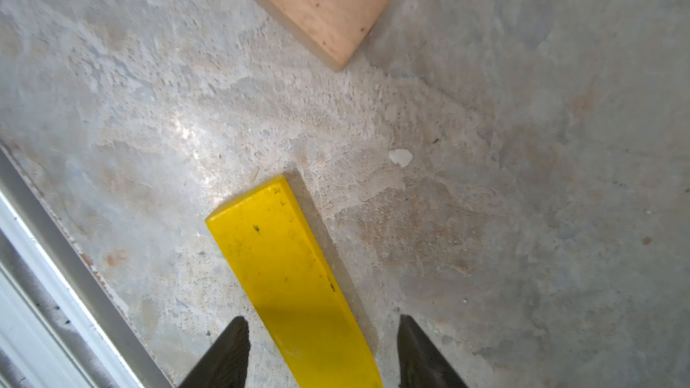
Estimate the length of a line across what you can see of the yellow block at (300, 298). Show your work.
Real size: about 3.0 cm
Edge pixels: (261, 318), (335, 281)
Apparent size = sqrt((335 - 261)^2 + (318 - 281)^2) = 83 px
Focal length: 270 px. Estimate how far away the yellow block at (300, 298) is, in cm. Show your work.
Depth = focal length * real size / apparent size = 270 * 3.0 / 83 = 9.8 cm
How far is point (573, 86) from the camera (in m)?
0.107
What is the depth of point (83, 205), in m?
0.104
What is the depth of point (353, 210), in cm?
11.1
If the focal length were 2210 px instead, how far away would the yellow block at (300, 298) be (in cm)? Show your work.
Depth = focal length * real size / apparent size = 2210 * 3.0 / 83 = 79.9 cm
